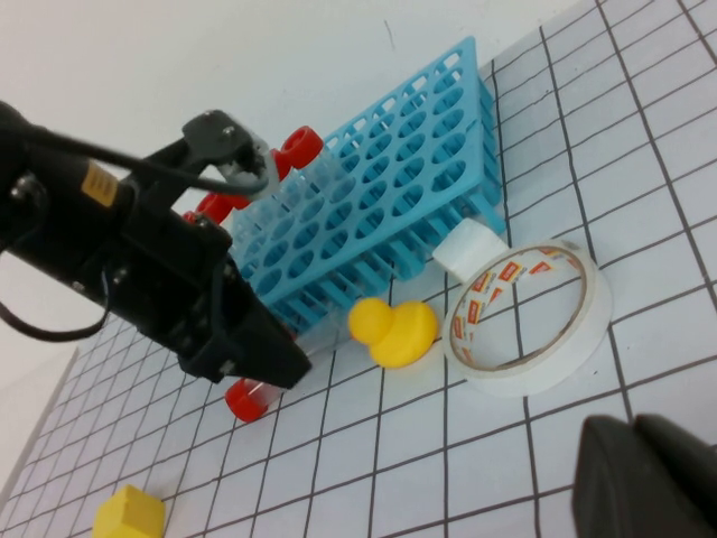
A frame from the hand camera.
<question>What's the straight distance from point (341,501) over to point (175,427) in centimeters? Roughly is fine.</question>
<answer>It's about 21 centimetres.</answer>
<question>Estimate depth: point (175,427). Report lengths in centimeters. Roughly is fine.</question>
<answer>I'd estimate 52 centimetres.</answer>
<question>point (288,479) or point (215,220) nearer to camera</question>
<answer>Point (288,479), I think.</answer>
